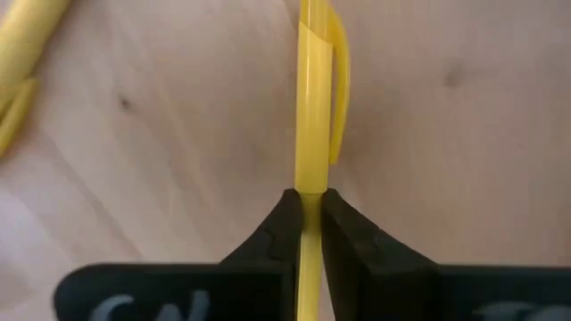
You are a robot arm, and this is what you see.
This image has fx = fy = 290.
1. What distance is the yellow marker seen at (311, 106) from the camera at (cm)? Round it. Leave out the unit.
10
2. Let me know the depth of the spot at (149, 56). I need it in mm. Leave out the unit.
112
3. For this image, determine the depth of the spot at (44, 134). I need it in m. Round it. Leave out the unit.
0.12
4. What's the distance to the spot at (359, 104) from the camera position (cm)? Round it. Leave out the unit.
12
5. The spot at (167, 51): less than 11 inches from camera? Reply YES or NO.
YES.
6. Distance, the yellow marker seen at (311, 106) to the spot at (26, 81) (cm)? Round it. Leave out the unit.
11
